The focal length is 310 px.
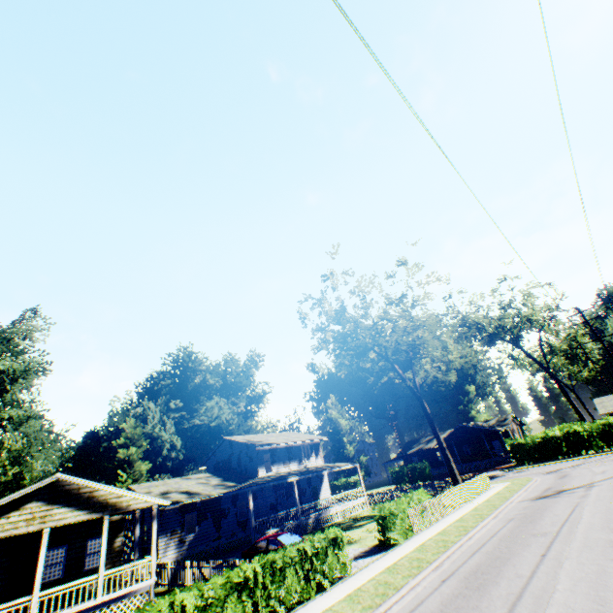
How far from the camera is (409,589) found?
10.7 meters

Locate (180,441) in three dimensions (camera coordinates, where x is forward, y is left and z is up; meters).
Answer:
(44.04, 17.86, -19.56)

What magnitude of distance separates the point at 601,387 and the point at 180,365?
94.4 metres

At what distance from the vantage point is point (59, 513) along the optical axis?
1524 cm

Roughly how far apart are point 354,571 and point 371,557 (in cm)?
246

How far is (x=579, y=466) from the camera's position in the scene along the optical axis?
1108 inches

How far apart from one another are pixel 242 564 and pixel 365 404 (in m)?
70.2

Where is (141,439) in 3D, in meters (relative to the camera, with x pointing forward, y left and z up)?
(40.20, 21.47, -17.60)

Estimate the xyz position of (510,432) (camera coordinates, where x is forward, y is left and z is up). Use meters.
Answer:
(51.07, -33.64, -21.08)

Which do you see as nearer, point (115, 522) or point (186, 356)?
point (115, 522)

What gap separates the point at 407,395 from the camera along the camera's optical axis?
78.3 metres

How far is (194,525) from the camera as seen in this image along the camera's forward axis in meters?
25.9

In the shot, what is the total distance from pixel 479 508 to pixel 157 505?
20.1 meters

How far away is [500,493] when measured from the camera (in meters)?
23.7

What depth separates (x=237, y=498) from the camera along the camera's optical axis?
1148 inches

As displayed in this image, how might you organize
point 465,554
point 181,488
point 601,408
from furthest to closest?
point 601,408 > point 181,488 > point 465,554

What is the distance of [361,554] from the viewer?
53.8 ft

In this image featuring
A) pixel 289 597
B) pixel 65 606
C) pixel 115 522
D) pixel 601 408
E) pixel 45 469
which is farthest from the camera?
pixel 45 469

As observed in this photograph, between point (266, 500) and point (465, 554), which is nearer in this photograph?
point (465, 554)

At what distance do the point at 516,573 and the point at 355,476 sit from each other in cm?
5076

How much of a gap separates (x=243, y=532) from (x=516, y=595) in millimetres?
25715

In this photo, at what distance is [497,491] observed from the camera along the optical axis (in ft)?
81.2

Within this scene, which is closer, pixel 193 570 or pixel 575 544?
pixel 575 544
